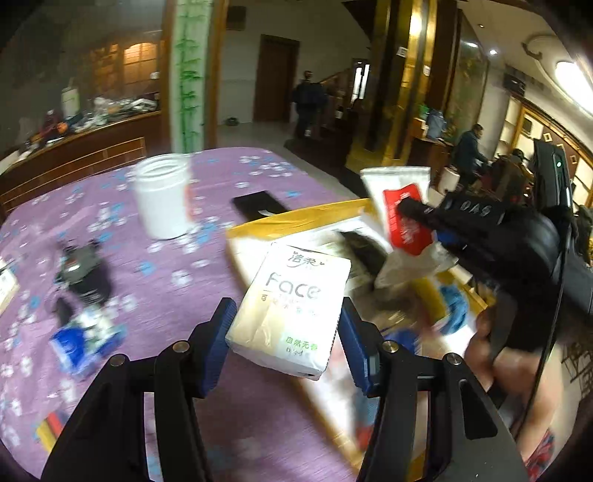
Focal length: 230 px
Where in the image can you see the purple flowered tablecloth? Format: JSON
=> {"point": [156, 278]}
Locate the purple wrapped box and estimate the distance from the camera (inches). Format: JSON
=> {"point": null, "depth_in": null}
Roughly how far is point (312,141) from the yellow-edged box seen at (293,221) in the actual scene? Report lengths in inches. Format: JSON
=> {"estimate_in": 117.0}
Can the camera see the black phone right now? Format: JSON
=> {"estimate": true}
